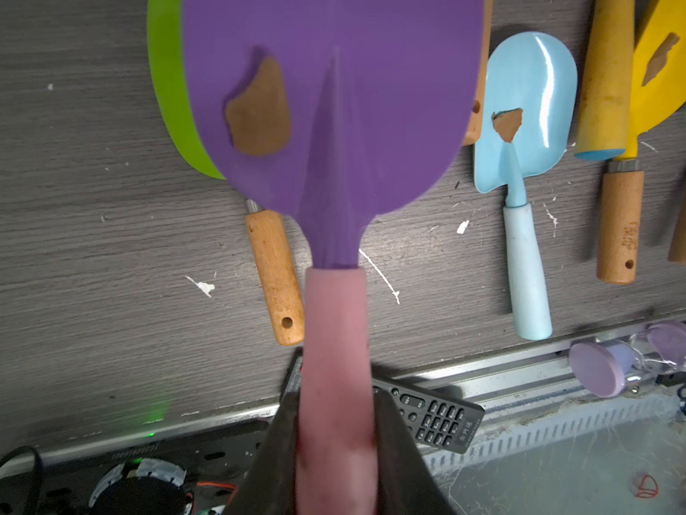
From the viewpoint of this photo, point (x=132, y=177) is 15.8 cm away.
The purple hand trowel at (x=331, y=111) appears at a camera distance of 7.0 cm.
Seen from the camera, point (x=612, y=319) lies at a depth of 28.9 cm.
